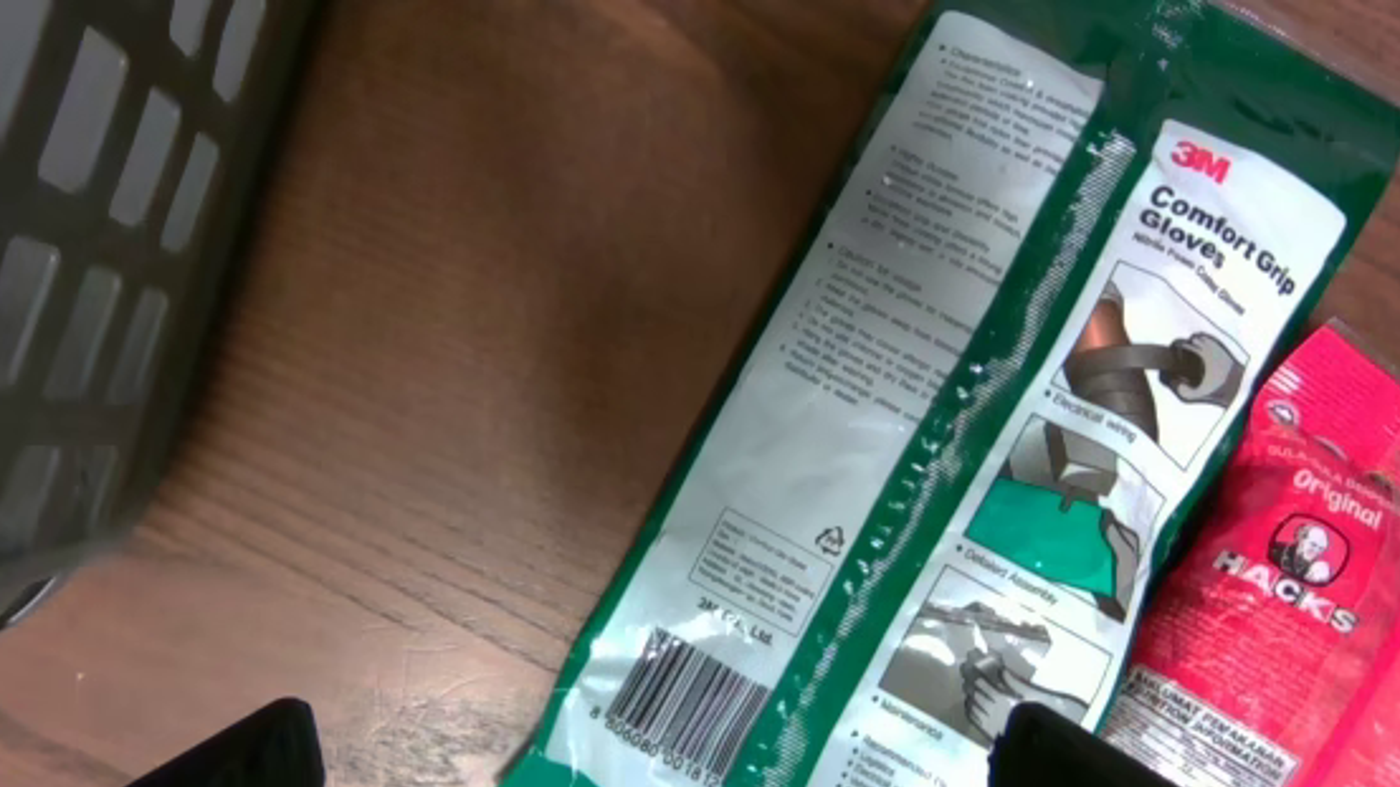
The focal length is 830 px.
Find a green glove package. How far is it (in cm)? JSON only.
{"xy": [1110, 191], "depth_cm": 22.1}
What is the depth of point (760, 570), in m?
0.22
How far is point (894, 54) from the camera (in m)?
0.24
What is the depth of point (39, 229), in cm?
13.9
